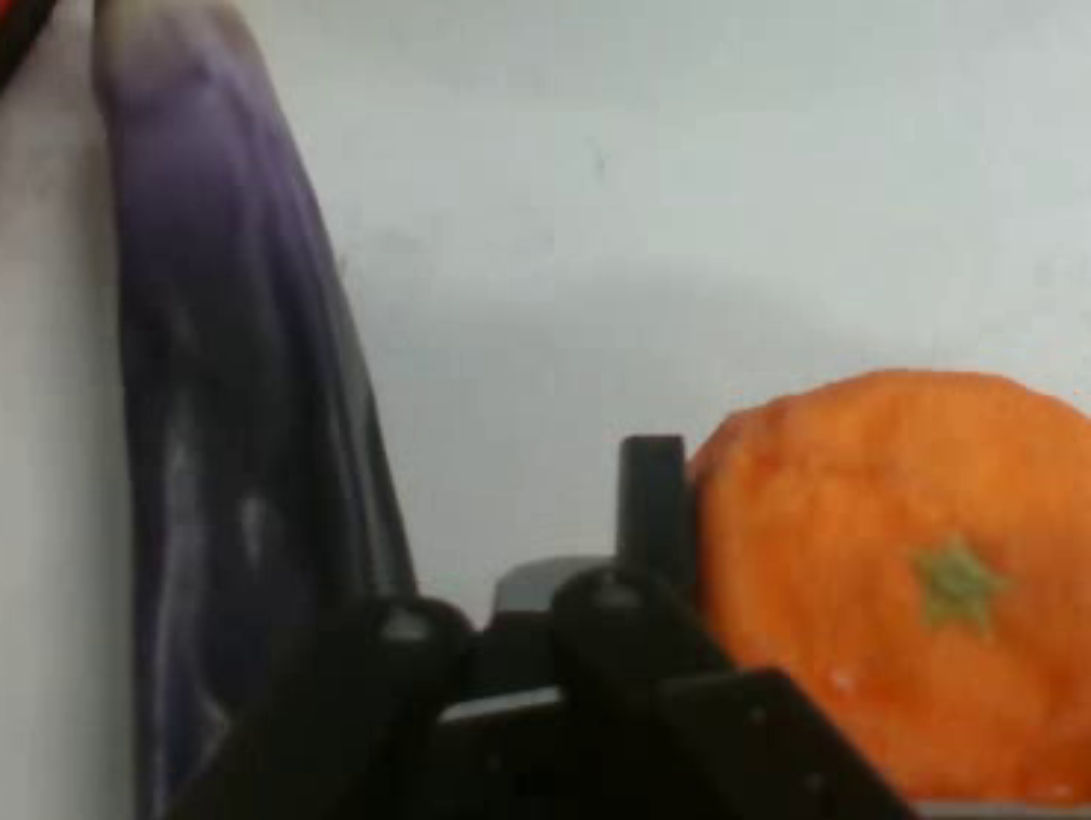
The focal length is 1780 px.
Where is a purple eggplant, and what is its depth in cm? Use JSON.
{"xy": [263, 499], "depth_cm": 22.0}
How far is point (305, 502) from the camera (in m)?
0.221
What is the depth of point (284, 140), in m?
0.241
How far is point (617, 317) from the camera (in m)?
0.260
